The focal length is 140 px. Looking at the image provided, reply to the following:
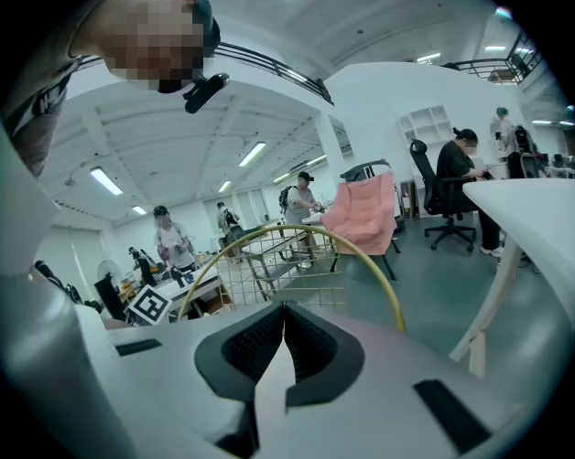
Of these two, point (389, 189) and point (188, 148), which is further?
point (188, 148)

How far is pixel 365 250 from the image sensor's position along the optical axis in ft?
3.517

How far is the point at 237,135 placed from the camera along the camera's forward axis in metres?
2.555

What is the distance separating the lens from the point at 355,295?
3.134 feet

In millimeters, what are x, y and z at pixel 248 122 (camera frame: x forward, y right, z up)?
(2314, -770, 2135)

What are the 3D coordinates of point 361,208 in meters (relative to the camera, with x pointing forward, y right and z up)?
(1.395, 0.802, 0.236)

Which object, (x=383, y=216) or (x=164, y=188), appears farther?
(x=164, y=188)

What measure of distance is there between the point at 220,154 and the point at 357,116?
342.6cm

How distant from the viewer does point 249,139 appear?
9.599 feet

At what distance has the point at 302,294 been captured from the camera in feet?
3.851

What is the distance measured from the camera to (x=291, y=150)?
4.312m

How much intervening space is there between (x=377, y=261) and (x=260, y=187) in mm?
5164

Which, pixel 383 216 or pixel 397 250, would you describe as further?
pixel 397 250

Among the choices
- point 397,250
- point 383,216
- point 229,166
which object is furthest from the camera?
point 229,166

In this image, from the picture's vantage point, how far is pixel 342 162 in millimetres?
2406

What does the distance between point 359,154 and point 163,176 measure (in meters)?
4.822

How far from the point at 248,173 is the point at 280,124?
250.3 centimetres

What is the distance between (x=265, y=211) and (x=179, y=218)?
11.033ft

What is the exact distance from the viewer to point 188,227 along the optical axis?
4.551m

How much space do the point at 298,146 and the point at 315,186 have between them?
2166 millimetres

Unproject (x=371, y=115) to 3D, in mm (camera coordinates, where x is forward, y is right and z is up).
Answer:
(2235, 1815, 2480)

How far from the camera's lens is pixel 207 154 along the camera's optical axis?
9.273 ft

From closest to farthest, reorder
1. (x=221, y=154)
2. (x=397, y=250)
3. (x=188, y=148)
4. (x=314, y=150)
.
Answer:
(x=397, y=250), (x=188, y=148), (x=221, y=154), (x=314, y=150)
